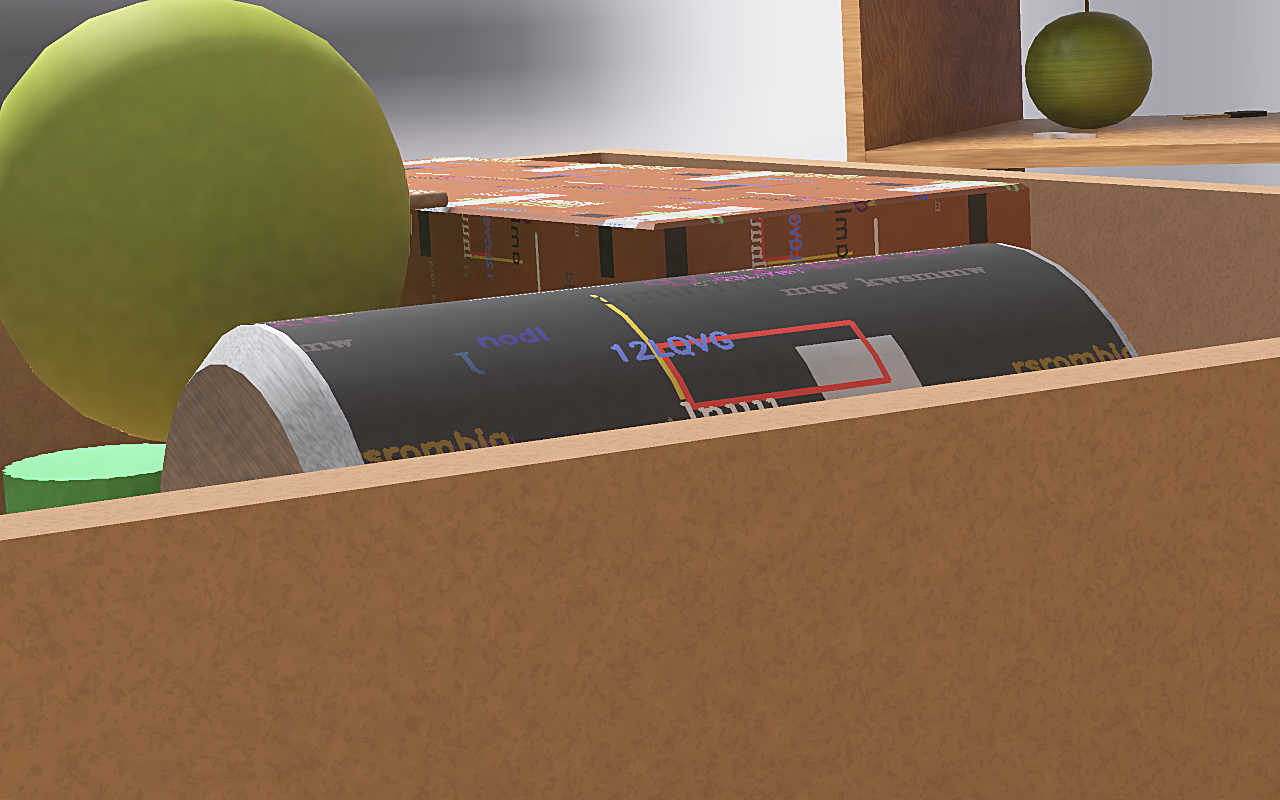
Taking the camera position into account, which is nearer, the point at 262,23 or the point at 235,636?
the point at 235,636

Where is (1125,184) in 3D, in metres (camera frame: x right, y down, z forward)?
(0.084, -0.037, 0.442)

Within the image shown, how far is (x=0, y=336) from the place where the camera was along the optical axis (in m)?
0.554

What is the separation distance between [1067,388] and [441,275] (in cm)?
20.6

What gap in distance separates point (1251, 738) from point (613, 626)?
70mm

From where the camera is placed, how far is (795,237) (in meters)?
0.378

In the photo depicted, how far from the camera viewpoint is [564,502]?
0.673 feet

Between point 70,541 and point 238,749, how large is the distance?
0.83 inches

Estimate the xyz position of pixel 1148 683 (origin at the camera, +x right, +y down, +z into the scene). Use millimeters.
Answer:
(47, 26, 236)

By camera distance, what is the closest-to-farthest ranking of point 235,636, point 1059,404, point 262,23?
point 235,636 → point 1059,404 → point 262,23

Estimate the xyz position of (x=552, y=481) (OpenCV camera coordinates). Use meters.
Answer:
(-0.007, 0.007, 0.204)

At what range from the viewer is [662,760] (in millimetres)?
212

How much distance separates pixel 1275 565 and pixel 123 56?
0.199 m

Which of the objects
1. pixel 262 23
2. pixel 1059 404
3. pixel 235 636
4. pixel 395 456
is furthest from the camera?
pixel 262 23

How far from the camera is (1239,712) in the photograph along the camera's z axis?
0.241 m

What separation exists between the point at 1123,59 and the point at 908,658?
1443mm

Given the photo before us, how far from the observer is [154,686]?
19.1 cm

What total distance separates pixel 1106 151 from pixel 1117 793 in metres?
1.282

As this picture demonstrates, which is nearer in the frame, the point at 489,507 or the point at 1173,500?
the point at 489,507

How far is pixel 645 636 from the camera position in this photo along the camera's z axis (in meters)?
0.210

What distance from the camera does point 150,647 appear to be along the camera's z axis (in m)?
0.190

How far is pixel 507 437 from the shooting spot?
0.274m
